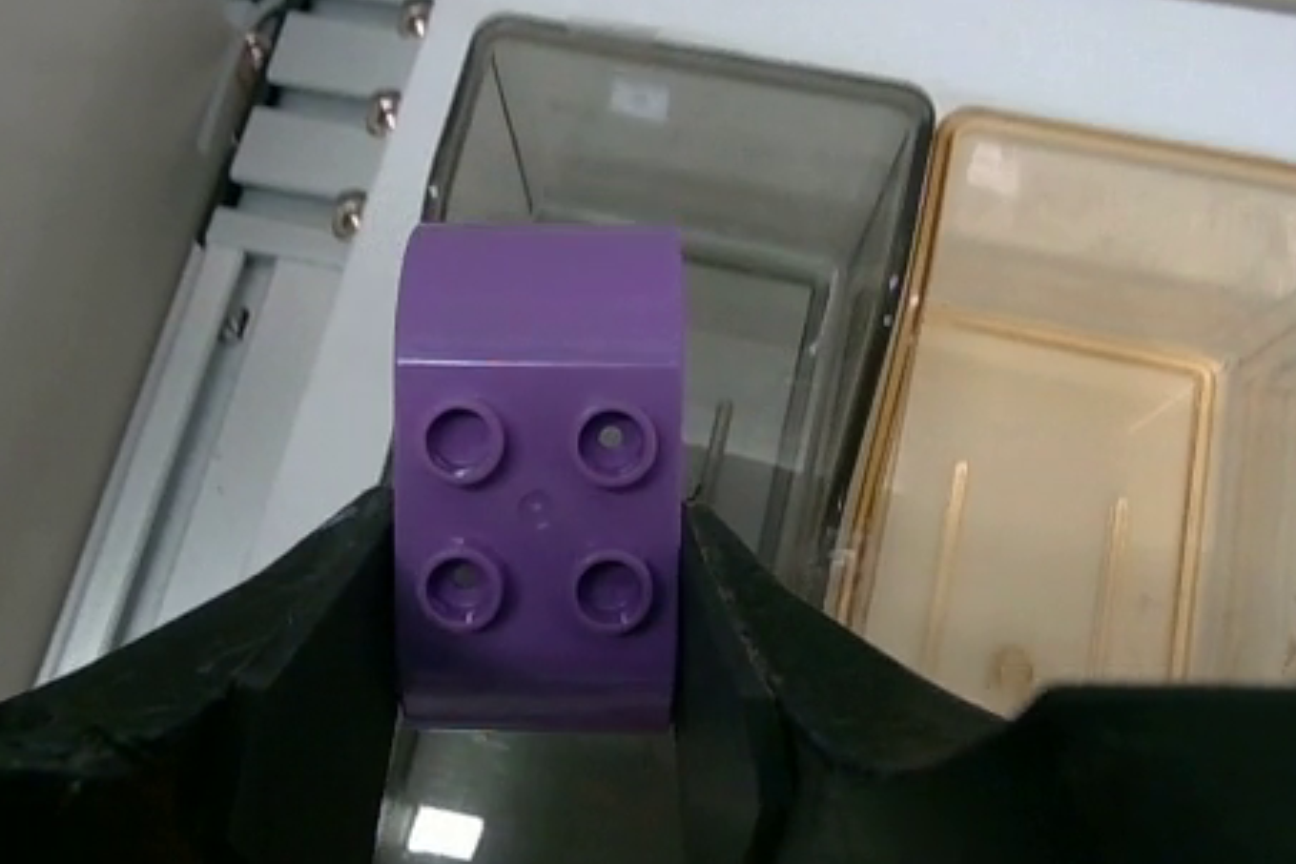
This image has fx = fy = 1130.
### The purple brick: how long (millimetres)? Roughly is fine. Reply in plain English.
The span of the purple brick along its longest direction is 59 millimeters.

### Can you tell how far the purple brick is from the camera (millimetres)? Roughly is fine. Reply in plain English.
In this image, the depth of the purple brick is roughly 123 millimeters.

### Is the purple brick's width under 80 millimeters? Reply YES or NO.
YES.

